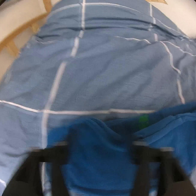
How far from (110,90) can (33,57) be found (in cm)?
31.3

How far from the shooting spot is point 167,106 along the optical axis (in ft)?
0.525

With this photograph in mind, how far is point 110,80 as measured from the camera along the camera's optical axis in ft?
0.628

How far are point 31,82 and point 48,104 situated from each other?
0.110m

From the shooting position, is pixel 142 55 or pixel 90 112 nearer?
pixel 90 112

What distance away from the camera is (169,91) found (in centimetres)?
17.0

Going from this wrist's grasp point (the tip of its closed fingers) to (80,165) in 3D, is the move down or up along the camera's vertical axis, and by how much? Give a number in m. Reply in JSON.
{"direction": "down", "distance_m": 0.054}

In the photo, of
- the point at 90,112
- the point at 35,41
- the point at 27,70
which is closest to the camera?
the point at 90,112

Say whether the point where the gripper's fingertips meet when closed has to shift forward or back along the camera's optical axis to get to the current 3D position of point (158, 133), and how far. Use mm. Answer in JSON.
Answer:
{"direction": "back", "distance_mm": 23}

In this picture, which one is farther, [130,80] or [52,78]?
[52,78]

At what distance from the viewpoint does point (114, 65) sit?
20.9 cm

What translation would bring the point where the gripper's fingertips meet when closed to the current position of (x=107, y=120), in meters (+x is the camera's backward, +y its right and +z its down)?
(-0.032, 0.015, -0.002)

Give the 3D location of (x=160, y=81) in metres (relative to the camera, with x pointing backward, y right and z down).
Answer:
(-0.177, 0.144, -0.039)

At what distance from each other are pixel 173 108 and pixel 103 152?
15.8cm

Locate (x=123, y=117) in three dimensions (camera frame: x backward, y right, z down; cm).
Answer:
(-16.1, 4.6, 3.6)

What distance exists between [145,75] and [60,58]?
23.6cm

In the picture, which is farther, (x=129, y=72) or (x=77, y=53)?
(x=77, y=53)

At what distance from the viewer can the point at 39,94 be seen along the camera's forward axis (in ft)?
0.657

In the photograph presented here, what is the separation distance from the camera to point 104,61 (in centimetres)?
21.9

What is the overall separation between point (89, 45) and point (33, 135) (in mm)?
302

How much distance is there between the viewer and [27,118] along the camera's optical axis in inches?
7.06

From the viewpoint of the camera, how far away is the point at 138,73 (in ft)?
0.624

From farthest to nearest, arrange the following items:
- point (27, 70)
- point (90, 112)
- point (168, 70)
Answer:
1. point (27, 70)
2. point (168, 70)
3. point (90, 112)

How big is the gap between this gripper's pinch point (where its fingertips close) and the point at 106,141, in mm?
24

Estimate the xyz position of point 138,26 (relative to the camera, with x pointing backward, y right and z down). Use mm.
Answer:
(-308, 183, -335)

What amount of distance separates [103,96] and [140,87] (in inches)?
3.15

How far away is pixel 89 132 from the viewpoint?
12.1 centimetres
